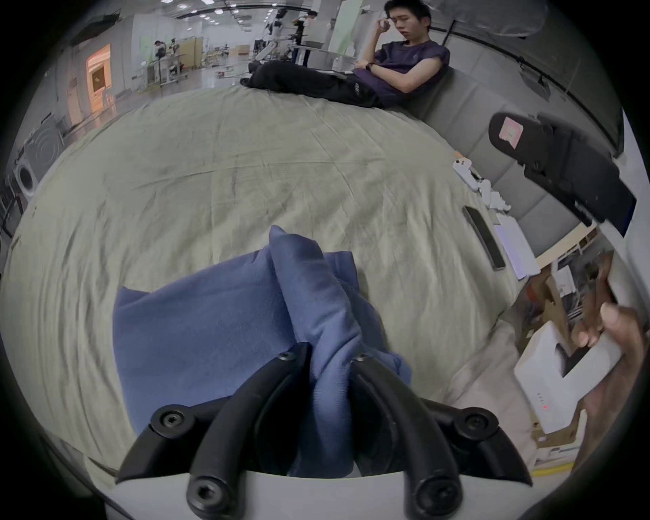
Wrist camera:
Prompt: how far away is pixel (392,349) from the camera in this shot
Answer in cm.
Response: 17.8

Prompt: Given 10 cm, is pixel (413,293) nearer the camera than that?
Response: No

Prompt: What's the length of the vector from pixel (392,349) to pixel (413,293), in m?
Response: 0.075

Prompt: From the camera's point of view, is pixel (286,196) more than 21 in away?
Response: No

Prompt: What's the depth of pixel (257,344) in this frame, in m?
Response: 0.136

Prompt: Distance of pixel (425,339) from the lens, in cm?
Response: 19.0

